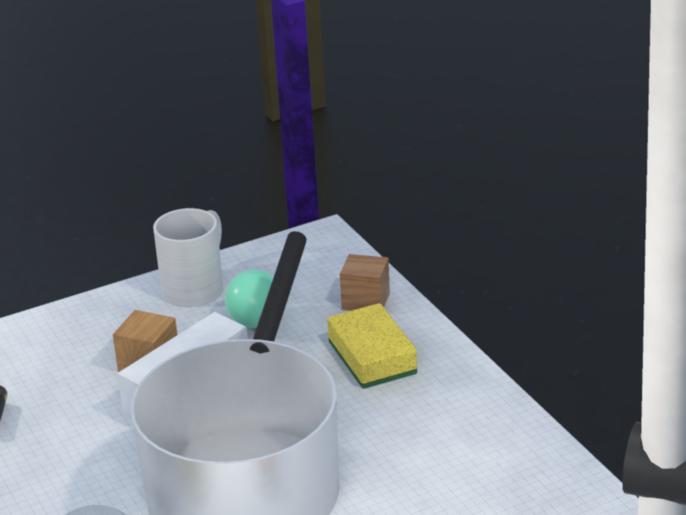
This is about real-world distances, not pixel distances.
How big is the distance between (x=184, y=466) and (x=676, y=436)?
0.46 metres

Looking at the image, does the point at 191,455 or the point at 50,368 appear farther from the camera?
the point at 50,368

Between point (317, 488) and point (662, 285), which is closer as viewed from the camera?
point (662, 285)

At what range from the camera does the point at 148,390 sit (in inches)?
67.37

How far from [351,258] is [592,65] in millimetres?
2341

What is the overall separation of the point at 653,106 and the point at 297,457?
55.5 cm

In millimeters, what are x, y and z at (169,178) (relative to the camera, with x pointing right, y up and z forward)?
(-386, 176, 3835)

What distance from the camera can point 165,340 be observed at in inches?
74.53

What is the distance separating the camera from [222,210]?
3.70 meters

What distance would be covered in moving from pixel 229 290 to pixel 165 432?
0.24m

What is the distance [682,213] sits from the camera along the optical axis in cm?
125.8

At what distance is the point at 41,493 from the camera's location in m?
1.74

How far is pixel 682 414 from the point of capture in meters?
1.39

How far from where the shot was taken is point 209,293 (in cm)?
201.5

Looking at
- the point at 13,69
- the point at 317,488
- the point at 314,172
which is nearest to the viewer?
the point at 317,488

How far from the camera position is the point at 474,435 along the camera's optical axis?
1785 mm

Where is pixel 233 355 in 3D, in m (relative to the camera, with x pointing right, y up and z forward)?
(-0.112, -0.100, 1.759)
